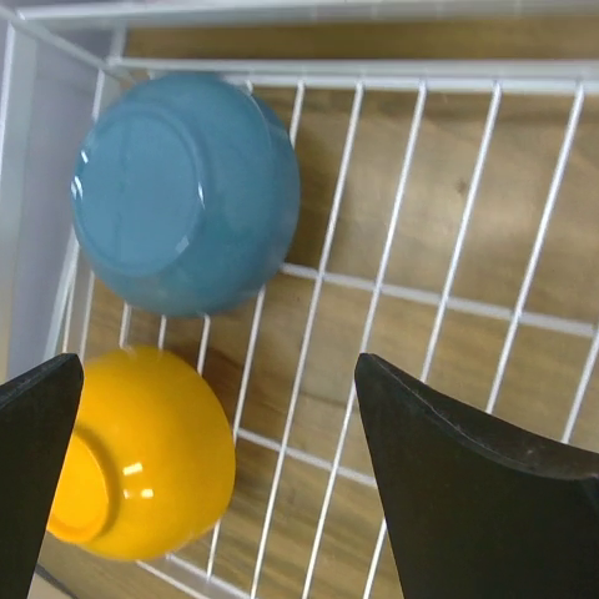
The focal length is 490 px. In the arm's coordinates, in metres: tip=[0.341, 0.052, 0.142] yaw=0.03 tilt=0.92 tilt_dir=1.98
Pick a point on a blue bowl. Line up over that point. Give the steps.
Blue bowl: at (186, 192)
Spot straight below the gripper: (329, 330)
Gap right in the image: about -0.033 m
Gap up in the image: about 0.061 m
Image right, in the arm's axes = (cos(yaw), sin(yaw)) = (cos(0.03), sin(0.03)) = (1.000, 0.030)
Image up, in the arm's axes = (-sin(yaw), cos(yaw)) = (-0.030, 1.000)
Move = gap right * image right + gap up * image up = -0.033 * (1.000, 0.030) + 0.061 * (-0.030, 1.000) = (-0.035, 0.060) m
New position = tip + move = (0.341, 0.052) + (-0.035, 0.060) = (0.306, 0.112) m
Distance to move = sqrt((-0.035)^2 + 0.060^2) = 0.069 m
Lined up to begin with (within 0.02 m)? 0.069 >= 0.02, so no
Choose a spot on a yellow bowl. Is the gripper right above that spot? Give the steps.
Yellow bowl: at (147, 479)
Spot straight below the gripper: (329, 330)
Gap right in the image: about -0.056 m
Gap up in the image: about -0.059 m
Image right, in the arm's axes = (cos(yaw), sin(yaw)) = (cos(0.03), sin(0.03)) = (1.000, 0.030)
Image up, in the arm's axes = (-sin(yaw), cos(yaw)) = (-0.030, 1.000)
Move = gap right * image right + gap up * image up = -0.056 * (1.000, 0.030) + (-0.059) * (-0.030, 1.000) = (-0.054, -0.061) m
New position = tip + move = (0.341, 0.052) + (-0.054, -0.061) = (0.287, -0.009) m
Distance to move = sqrt((-0.054)^2 + (-0.061)^2) = 0.081 m
Lined up (within 0.02 m)? 0.081 >= 0.02, so no
